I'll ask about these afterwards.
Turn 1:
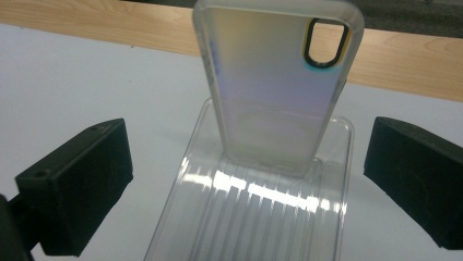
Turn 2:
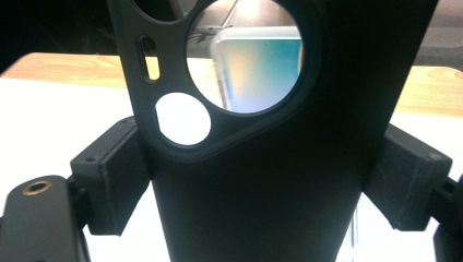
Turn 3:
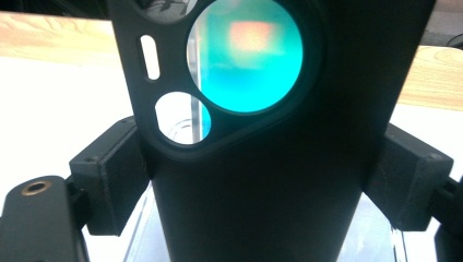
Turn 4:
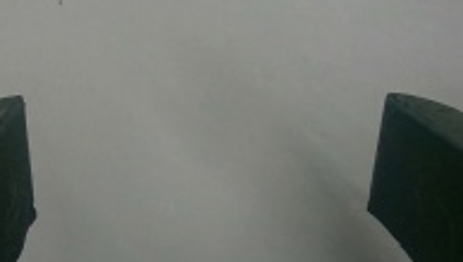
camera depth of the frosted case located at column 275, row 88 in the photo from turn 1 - 14 cm
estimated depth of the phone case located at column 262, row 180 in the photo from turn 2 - 8 cm
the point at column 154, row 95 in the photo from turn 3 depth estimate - 8 cm
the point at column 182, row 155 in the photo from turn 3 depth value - 8 cm
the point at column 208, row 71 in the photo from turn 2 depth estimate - 37 cm
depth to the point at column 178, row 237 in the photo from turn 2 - 10 cm
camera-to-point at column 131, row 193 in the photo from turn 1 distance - 23 cm
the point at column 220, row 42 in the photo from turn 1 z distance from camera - 12 cm
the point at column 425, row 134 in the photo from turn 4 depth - 9 cm
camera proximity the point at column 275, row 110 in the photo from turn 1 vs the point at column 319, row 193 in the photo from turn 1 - the point at column 275, row 110 in the photo from turn 1
